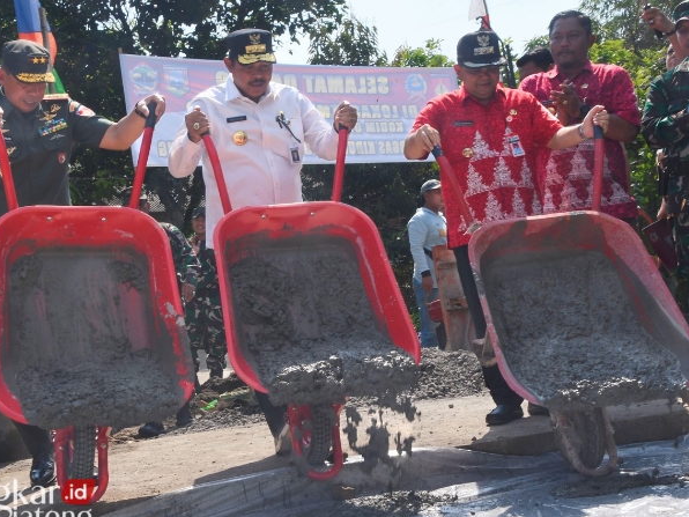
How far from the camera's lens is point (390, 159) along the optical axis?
11.5m

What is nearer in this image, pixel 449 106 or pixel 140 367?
pixel 140 367

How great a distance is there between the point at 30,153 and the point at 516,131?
218cm

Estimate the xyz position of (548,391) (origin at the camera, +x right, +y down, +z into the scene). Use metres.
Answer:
(0.76, 0.49, 3.66)

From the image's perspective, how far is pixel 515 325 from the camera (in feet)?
13.4

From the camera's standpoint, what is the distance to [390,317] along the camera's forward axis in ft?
13.5

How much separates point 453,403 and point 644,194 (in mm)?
3164

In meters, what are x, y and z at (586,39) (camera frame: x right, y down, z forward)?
(1.20, -1.08, 4.92)

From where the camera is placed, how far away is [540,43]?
90.7ft

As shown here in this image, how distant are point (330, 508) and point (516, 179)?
5.76 ft

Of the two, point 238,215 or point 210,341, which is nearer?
point 238,215

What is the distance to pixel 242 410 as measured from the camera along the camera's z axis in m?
6.34

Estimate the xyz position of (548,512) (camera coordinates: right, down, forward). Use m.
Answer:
(0.73, 0.91, 3.51)

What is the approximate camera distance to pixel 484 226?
4020 millimetres

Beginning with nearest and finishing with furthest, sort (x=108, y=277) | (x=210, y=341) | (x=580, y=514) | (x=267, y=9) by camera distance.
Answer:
(x=580, y=514), (x=108, y=277), (x=210, y=341), (x=267, y=9)

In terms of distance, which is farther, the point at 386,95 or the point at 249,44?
the point at 386,95

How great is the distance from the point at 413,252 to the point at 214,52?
8071 millimetres

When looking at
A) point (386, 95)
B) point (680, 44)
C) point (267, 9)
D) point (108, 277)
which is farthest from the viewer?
point (267, 9)

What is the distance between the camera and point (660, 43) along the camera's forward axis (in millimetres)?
23186

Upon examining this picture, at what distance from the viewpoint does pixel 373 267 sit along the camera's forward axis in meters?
4.19

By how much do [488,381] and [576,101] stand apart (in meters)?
1.41

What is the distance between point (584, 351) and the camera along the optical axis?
12.9ft

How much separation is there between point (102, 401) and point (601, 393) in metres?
1.80
